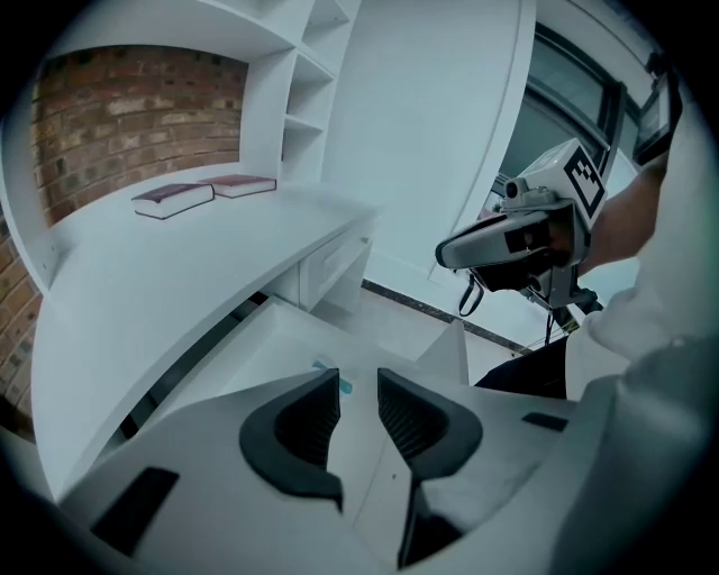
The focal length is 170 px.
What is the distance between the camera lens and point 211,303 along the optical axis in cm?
13.2

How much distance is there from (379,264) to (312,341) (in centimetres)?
99.0

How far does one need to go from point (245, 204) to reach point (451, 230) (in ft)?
3.46

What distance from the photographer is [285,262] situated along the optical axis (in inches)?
8.28

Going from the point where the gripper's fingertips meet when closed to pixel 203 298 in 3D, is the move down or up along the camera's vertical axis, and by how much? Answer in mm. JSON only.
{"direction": "up", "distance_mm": 43}

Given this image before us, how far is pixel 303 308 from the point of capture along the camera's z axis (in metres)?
0.33

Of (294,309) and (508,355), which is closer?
(294,309)

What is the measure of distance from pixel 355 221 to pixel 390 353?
314 mm

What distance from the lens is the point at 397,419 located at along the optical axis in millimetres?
78

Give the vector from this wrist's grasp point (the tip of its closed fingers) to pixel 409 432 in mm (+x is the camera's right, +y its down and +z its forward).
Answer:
(16, 18, -43)

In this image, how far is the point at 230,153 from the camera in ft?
1.66

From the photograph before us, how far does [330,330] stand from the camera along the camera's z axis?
0.28 m

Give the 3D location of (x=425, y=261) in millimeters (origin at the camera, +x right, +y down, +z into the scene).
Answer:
(443, -185, 1118)

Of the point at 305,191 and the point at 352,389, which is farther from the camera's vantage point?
the point at 305,191

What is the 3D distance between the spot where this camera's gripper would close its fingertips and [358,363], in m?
0.21

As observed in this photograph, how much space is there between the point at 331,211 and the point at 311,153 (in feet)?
1.79

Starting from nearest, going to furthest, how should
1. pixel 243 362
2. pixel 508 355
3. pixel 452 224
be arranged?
1. pixel 243 362
2. pixel 452 224
3. pixel 508 355

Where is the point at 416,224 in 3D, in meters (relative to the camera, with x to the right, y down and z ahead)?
(0.349, -0.403, 1.003)

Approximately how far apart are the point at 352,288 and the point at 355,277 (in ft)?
0.27

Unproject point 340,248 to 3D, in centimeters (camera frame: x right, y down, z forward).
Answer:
(-4.7, -9.3, 39.5)

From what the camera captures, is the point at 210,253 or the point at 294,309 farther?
the point at 294,309

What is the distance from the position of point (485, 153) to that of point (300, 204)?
101.2 centimetres

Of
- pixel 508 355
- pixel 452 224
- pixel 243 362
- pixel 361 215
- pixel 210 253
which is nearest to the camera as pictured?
pixel 210 253

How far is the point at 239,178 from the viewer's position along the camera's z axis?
444 millimetres

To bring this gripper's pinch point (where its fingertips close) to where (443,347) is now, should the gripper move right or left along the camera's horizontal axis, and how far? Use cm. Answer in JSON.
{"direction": "right", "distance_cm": 10.8}

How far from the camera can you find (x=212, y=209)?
29.8cm

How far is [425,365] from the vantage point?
24.2 centimetres
